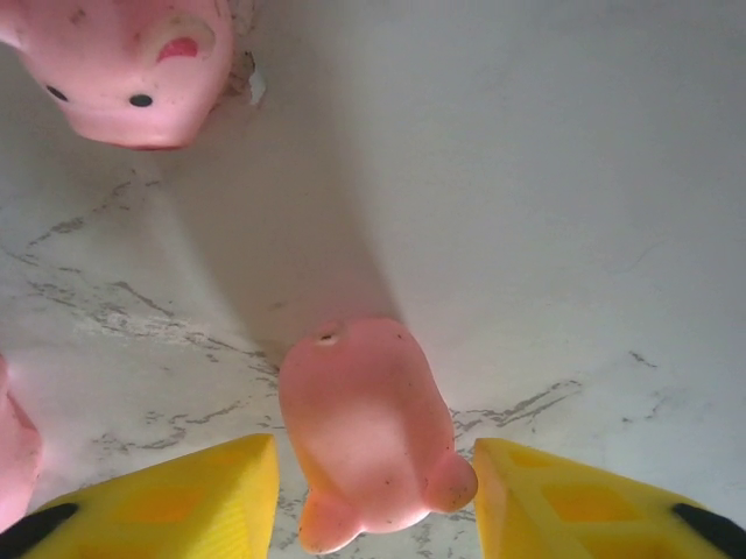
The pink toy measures 31 millimeters across.
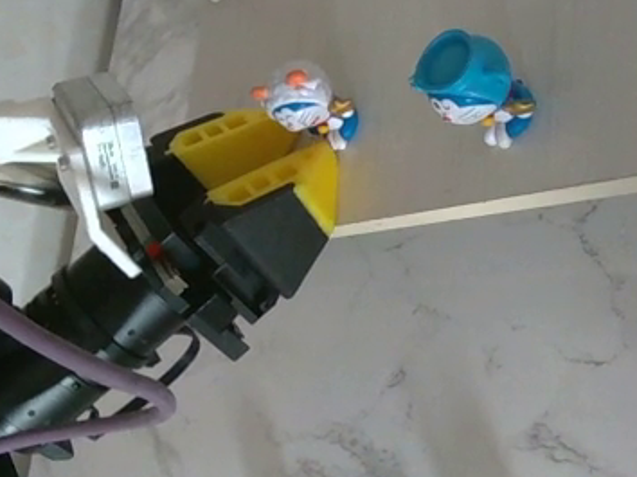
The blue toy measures 28 millimeters across.
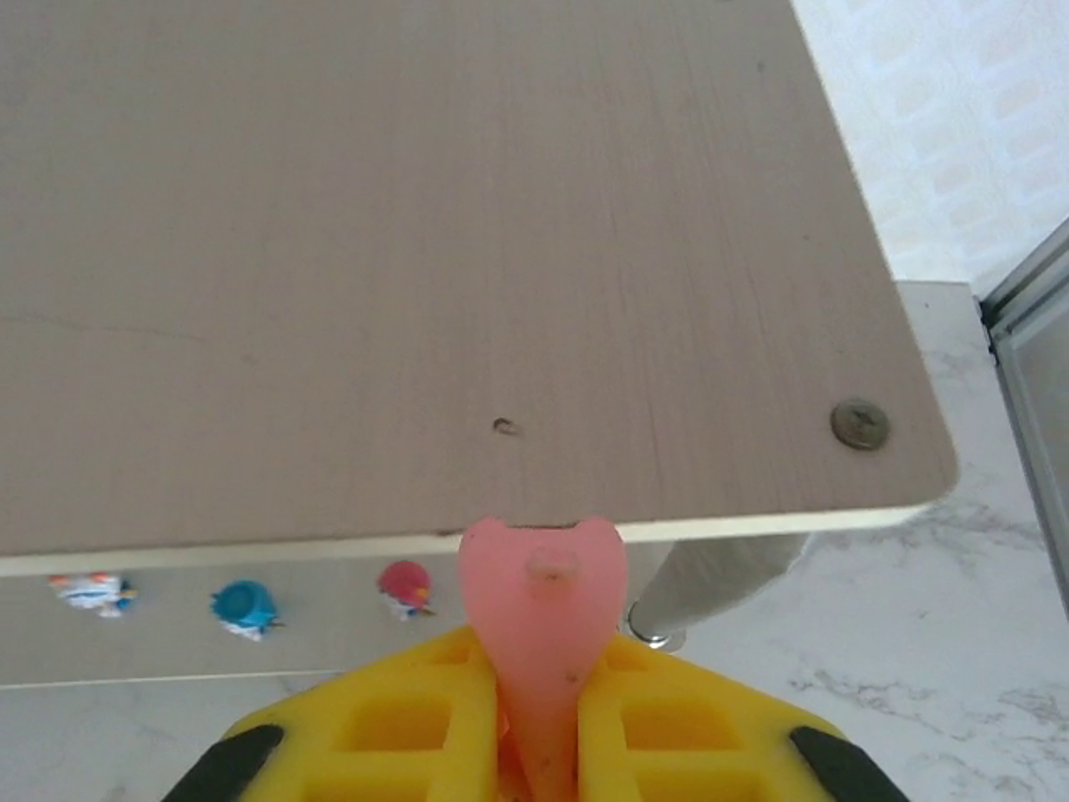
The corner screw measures 13 millimeters across.
